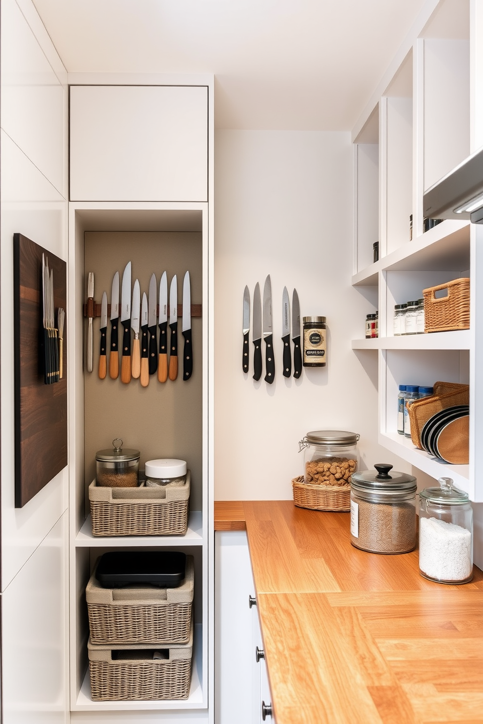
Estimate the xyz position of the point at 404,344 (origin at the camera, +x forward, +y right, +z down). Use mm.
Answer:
(1703, 495, -53)

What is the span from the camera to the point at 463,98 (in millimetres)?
1620

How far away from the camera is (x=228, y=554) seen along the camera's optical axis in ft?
6.75

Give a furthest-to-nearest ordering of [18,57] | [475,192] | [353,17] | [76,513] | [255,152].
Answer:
[255,152], [76,513], [353,17], [18,57], [475,192]

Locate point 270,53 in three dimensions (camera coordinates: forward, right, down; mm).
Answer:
(1832, 95, -1009)

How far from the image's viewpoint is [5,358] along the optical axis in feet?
4.22

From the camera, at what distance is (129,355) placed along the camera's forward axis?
92.0 inches

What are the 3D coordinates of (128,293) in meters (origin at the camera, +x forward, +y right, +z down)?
(2.31, -0.47, -0.28)

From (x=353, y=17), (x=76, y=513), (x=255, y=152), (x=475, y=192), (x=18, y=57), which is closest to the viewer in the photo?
(x=475, y=192)

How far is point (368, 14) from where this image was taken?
162 cm

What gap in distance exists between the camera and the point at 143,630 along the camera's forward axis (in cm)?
200

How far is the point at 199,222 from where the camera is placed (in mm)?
2160

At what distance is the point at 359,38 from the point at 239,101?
558 mm

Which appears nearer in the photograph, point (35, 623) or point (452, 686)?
point (452, 686)

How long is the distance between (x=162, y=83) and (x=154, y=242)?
2.03 ft

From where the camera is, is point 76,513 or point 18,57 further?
point 76,513

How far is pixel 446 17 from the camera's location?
150 centimetres

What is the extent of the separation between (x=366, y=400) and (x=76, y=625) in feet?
4.76

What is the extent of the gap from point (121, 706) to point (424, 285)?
183 cm

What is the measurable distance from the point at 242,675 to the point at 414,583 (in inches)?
33.4

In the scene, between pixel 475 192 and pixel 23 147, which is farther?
pixel 23 147

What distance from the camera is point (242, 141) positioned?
2426 millimetres

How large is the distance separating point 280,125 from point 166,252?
28.6 inches
